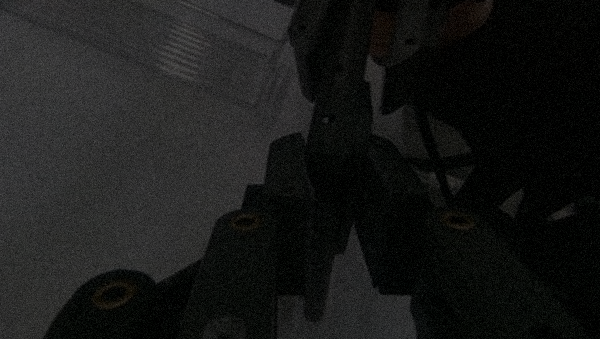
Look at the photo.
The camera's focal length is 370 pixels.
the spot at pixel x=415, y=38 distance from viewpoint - 117 mm.
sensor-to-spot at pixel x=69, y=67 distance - 286 mm.
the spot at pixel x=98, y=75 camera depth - 292 mm.
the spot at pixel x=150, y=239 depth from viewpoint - 227 mm.
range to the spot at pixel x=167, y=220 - 239 mm.
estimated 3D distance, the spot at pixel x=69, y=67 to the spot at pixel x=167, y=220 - 159 mm.
